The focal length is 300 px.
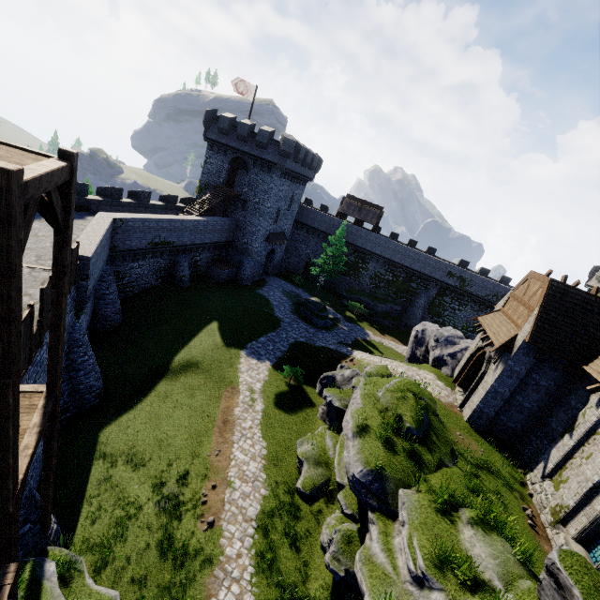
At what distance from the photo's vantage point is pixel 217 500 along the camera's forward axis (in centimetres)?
1308

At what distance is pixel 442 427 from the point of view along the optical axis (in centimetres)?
1529

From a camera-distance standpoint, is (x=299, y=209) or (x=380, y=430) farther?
(x=299, y=209)

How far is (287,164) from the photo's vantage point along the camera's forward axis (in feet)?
109

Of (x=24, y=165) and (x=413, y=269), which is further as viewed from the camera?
(x=413, y=269)

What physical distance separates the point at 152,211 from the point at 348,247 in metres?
27.7

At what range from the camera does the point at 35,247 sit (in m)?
15.7

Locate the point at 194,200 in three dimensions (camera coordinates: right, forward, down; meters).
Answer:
(-11.99, 34.09, -11.35)

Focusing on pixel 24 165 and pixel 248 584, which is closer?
pixel 24 165

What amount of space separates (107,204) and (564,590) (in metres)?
31.9

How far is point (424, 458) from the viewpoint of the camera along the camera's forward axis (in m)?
12.8

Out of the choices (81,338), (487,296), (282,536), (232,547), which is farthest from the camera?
(487,296)

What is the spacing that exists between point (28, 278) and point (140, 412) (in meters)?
9.30

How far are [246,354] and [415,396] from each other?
12.9m

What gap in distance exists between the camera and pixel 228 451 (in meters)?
15.4

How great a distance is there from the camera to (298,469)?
1543 centimetres

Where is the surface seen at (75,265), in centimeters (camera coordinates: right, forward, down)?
(-1036, 1384, -158)

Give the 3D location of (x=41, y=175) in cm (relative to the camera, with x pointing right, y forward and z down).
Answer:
(-377, 438, -181)

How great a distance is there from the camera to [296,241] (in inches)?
1937

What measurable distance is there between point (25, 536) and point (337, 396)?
14.0 meters

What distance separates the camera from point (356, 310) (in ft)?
133

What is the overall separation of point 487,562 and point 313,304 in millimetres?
26598

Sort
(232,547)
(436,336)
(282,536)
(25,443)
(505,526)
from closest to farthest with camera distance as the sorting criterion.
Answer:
(25,443), (505,526), (232,547), (282,536), (436,336)
